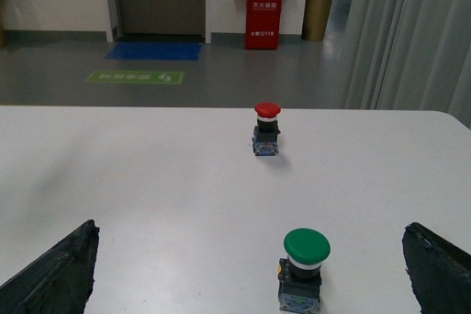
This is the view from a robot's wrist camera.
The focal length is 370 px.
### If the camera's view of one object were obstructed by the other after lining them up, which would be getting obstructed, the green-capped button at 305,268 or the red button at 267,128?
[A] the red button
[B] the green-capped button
[A]

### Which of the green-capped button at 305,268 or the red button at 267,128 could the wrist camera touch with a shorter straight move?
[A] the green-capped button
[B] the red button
[A]

